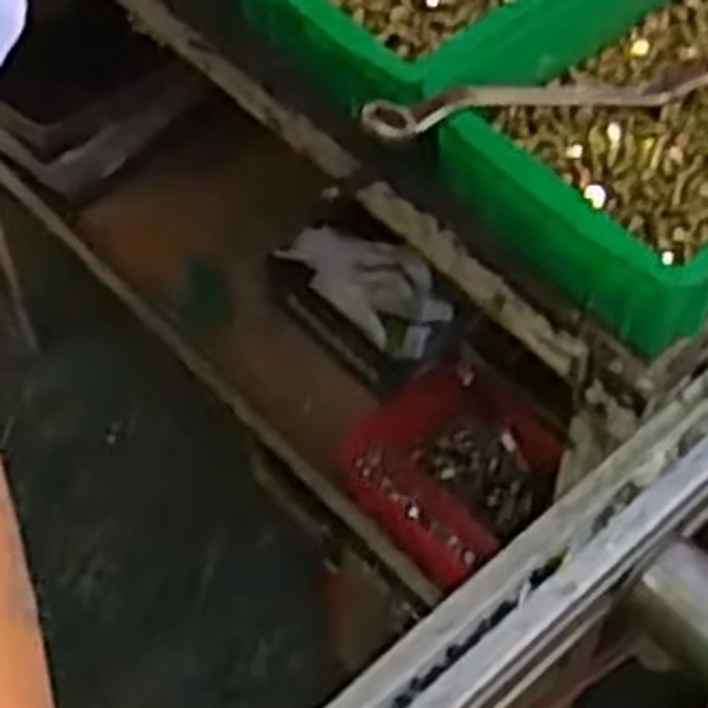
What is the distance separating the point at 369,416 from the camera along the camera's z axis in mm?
1102

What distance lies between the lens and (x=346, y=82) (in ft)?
2.46

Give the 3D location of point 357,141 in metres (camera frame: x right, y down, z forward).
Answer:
(0.002, -0.117, 0.762)

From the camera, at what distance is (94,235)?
4.133 feet

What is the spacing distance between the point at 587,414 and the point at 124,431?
2.944ft

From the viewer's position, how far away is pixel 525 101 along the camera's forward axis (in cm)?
71.2

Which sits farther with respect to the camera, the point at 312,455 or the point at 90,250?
the point at 90,250

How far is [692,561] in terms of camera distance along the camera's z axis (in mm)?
668

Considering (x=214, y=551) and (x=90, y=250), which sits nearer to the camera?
(x=90, y=250)

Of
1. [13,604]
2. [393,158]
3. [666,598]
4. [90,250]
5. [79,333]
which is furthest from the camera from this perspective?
[79,333]

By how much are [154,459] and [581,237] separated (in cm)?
94.1

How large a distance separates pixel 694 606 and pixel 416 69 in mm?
299

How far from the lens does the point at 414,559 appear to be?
1.05 m

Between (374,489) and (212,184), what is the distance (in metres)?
0.32

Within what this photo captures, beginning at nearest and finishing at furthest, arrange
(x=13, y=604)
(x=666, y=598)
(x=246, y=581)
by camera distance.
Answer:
(x=13, y=604)
(x=666, y=598)
(x=246, y=581)

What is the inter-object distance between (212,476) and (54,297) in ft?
0.97

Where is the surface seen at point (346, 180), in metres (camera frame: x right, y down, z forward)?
(-0.004, -0.094, 0.755)

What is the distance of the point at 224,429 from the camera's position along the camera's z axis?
4.985ft

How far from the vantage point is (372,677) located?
0.62 metres

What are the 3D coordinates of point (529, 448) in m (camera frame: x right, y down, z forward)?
(0.131, 0.070, 1.037)

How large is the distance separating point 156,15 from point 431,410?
379mm

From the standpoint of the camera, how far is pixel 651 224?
2.302 feet

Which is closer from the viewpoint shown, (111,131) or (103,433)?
(111,131)
